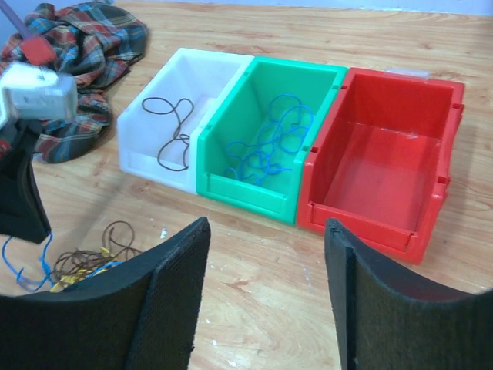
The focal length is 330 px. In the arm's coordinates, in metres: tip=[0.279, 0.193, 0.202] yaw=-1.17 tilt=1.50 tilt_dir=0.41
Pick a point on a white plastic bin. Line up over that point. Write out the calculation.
White plastic bin: at (199, 75)
Spot straight below the gripper: (312, 326)
Error right in the image ≈ -0.138 m
Error up in the image ≈ 0.332 m
Image right, in the arm's axes = (cos(yaw), sin(yaw)) = (cos(-1.17), sin(-1.17)) = (0.390, -0.921)
Image up, in the arm's axes = (-sin(yaw), cos(yaw)) = (0.921, 0.390)
Move = error right × image right + error up × image up = -0.138 × (0.390, -0.921) + 0.332 × (0.921, 0.390) = (0.252, 0.257) m
New position = tip + move = (0.279, 0.193) + (0.252, 0.257) = (0.531, 0.450) m
Distance to move = √(0.252² + 0.257²) = 0.360 m
Lined up to begin with (within 0.02 m)? 0.360 ≥ 0.02, so no
